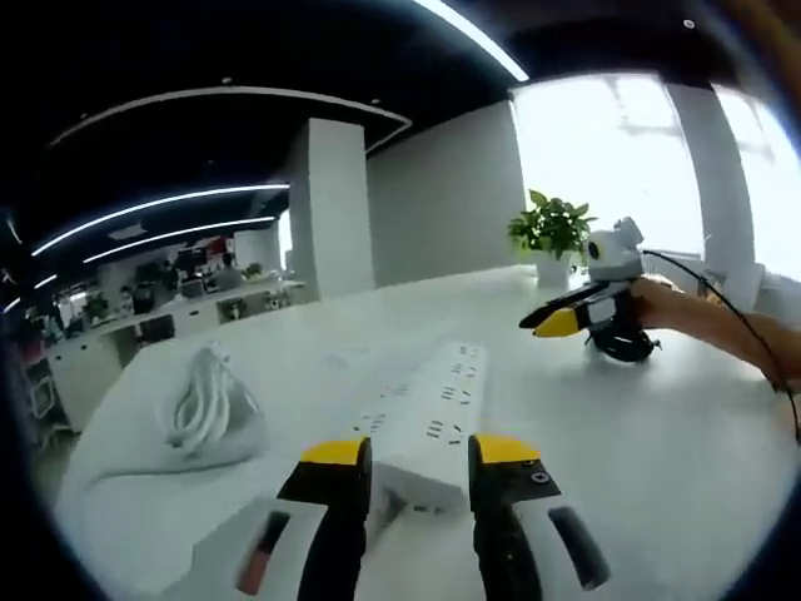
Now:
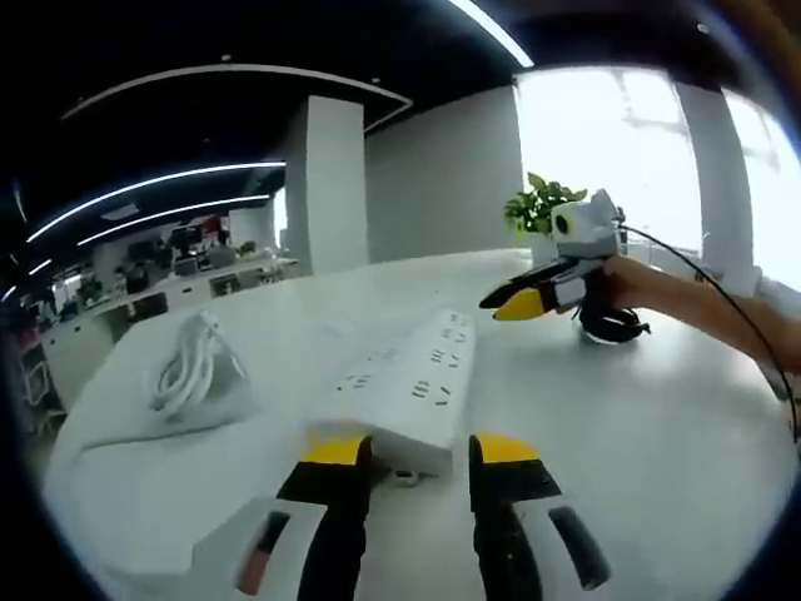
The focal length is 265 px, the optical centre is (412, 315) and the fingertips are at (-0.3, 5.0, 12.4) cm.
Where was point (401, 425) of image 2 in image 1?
[416, 463]
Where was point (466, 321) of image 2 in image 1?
[476, 351]
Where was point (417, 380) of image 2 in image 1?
[430, 417]
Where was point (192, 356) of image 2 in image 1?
[206, 392]
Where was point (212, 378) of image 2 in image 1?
[228, 416]
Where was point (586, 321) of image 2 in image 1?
[600, 341]
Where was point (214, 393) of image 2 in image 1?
[231, 429]
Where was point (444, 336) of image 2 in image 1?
[456, 369]
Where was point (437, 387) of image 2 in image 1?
[450, 425]
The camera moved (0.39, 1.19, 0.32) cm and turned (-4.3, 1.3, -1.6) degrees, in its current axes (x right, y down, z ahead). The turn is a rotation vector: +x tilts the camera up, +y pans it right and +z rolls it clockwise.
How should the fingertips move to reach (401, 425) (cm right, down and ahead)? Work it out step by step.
Same point in image 1: (416, 463)
Lens distortion: too large to triangulate
Depth ≈ 12.2 cm
Right of the camera ≈ -0.5 cm
Down from the camera ≈ 5.4 cm
Offset = (right, down, depth) − fingertips = (-0.5, 5.4, 12.2) − (-0.3, 5.0, 12.4) = (-0.2, 0.4, -0.2) cm
Is that point where the fingertips would close? yes
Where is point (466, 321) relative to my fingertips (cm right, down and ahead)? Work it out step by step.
Same point in image 1: (476, 351)
Lens distortion: small
Without the rotation = (476, 351) rotated by (4.3, -1.3, 1.6) degrees = (468, 332)
Disparity in y = 332 − 321 = 11 px
Pixels from centre = 332 − 315 = 17 px
Depth = (focal length × move down − pixels from centre × move ahead) / disparity = (265 × 1.19 − 17 × 0.32) / 11 = (315.35 − 5.44) / 11 = 309.91 / 11 = 28.2 cm
Right of the camera = (x − centre x) × depth / focal length = (466 − 412) × 28.2 / 265 = 5.7 cm
Down from the camera = (y − centre y) × depth / focal length = (321 − 315) × 28.2 / 265 = 0.6 cm
Offset = (right, down, depth) − fingertips = (5.7, 0.6, 28.2) − (-0.3, 5.0, 12.4) = (6.0, -4.4, 15.8) cm
Is that point where the fingertips would close? no
